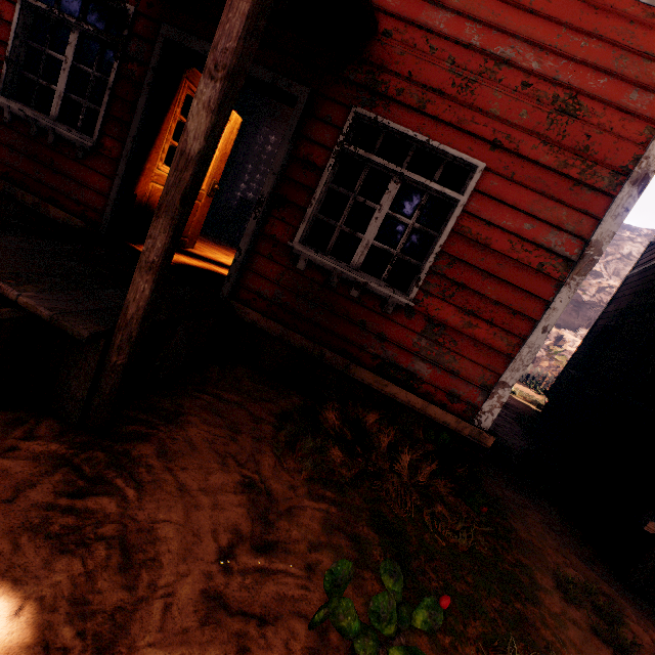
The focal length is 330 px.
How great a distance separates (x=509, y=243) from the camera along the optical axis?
3.21 meters

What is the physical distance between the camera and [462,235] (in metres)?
3.28

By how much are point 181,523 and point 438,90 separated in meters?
4.03

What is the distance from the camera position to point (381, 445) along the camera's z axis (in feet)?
9.67

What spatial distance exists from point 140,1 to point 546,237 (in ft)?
15.9

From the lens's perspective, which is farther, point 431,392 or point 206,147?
point 431,392

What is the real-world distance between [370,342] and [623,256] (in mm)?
45577

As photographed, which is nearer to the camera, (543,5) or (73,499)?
(73,499)

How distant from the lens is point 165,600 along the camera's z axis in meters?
1.47

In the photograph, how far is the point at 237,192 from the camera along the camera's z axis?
11633 mm

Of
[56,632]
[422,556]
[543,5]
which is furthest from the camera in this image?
[543,5]

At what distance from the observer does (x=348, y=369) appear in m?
3.57

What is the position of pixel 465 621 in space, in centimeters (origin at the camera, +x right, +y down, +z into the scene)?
(86, 183, 204)

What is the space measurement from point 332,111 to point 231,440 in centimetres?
327

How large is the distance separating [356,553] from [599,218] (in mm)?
3536

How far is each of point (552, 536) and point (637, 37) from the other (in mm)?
4794

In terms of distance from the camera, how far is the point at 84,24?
11.7 feet

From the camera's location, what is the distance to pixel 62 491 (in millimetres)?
1753

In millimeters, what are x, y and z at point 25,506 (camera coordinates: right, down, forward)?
(-1520, 898, 1646)

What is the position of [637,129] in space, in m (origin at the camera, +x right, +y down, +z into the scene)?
(2.75, -1.76, 2.91)

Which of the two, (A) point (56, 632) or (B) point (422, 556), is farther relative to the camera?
(B) point (422, 556)

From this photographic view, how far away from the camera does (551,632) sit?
7.43 ft

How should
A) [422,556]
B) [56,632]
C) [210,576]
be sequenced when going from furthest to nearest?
[422,556], [210,576], [56,632]
